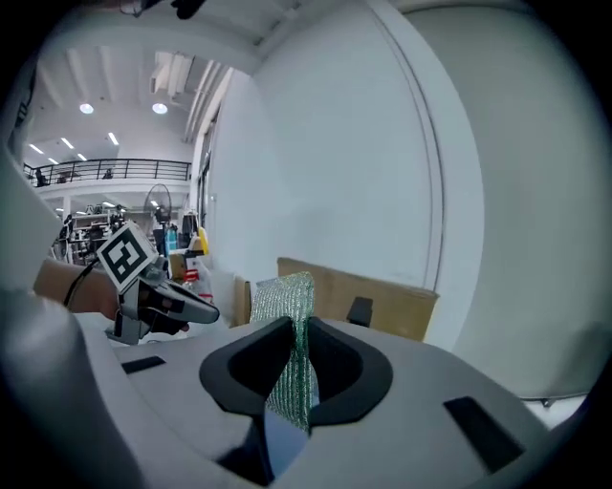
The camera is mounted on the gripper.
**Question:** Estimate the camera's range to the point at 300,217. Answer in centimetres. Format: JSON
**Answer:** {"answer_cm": 57}

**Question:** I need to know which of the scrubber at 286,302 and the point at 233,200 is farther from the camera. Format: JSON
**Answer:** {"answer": "point at 233,200"}

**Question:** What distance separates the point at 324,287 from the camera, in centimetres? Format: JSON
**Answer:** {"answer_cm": 47}

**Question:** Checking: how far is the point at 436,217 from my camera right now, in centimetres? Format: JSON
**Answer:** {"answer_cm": 27}

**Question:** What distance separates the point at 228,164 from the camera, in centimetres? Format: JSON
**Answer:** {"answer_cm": 117}

